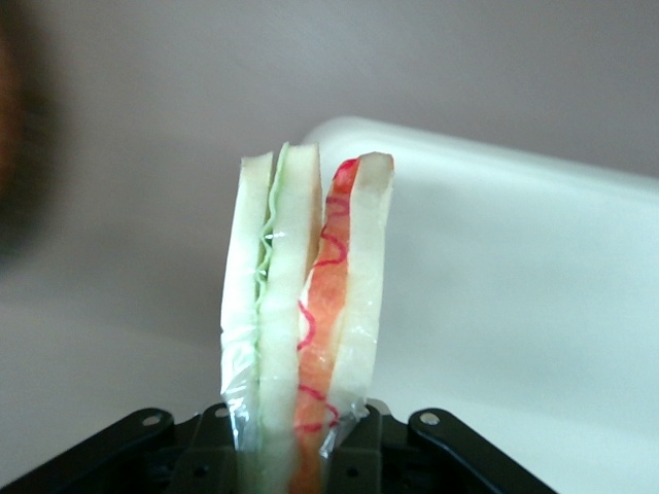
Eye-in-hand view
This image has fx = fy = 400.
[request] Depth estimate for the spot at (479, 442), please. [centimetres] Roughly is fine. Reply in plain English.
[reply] 10 cm from the camera.
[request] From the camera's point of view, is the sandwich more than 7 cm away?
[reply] yep
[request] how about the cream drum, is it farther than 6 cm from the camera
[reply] I don't see any cream drum in this image.
